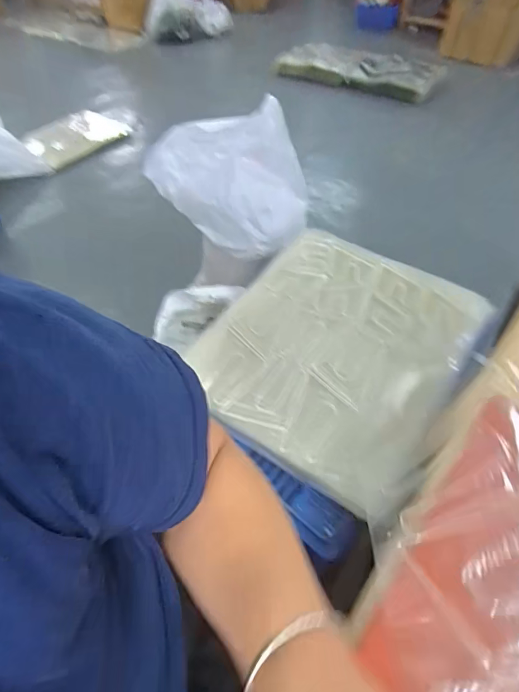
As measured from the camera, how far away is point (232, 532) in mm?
258

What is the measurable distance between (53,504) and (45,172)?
2.69 m

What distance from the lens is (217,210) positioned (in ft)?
3.72

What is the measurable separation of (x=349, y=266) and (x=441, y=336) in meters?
0.26

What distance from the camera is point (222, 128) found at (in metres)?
0.99

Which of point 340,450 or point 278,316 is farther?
point 278,316

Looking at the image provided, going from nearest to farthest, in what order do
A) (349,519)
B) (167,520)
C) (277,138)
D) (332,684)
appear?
(332,684), (167,520), (349,519), (277,138)

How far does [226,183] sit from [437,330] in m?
0.66

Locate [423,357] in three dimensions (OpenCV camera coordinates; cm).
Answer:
(31.8, 1.6, 81.1)

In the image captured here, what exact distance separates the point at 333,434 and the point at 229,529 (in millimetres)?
478

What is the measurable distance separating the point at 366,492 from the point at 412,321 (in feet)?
1.22

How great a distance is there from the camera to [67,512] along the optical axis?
158mm

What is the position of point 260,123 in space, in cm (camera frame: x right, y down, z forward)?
(0.4, -54.7, 94.9)

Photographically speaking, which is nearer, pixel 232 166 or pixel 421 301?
pixel 421 301

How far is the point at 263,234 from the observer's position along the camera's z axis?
115.7 cm

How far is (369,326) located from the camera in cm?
85.3

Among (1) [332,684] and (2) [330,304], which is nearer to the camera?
(1) [332,684]

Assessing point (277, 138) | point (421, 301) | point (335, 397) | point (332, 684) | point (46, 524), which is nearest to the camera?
point (46, 524)

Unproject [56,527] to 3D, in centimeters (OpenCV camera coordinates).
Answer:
(-7.9, 6.9, 15.4)

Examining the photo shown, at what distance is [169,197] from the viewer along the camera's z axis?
115.7 centimetres

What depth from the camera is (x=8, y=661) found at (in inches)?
5.76

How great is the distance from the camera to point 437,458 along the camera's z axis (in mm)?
626

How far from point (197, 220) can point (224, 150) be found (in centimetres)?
22.7
